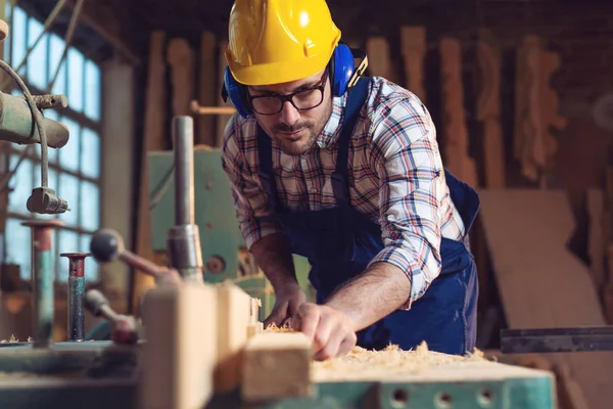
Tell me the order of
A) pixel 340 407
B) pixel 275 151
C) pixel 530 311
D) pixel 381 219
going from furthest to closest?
1. pixel 530 311
2. pixel 275 151
3. pixel 381 219
4. pixel 340 407

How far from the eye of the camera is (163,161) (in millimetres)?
3439

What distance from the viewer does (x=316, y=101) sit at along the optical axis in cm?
210

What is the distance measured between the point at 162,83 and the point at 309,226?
12.7 feet

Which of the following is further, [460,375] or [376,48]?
[376,48]

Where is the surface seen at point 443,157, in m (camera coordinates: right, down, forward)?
(1.01, -0.34, 5.77)

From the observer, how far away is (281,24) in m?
2.03

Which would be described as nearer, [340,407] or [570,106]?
[340,407]

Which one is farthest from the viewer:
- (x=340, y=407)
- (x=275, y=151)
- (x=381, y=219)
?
(x=275, y=151)

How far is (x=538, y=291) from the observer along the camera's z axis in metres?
5.32

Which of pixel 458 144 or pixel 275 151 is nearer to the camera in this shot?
pixel 275 151

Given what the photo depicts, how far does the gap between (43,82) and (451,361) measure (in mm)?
4535

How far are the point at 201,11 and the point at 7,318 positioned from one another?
307 centimetres

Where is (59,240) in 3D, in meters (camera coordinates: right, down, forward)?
(-1.68, 0.25, 5.35)

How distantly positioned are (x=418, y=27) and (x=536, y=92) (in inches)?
39.5

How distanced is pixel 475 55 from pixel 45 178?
5042mm

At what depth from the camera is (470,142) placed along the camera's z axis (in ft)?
20.2

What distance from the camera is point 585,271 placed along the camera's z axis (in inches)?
217

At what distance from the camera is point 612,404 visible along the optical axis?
488 centimetres

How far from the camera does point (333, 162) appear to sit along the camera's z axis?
2266 millimetres

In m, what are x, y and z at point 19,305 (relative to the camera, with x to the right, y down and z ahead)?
(-1.61, 0.57, 4.42)

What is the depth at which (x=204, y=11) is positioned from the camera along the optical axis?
20.8 ft

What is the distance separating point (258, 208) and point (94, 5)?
366 centimetres
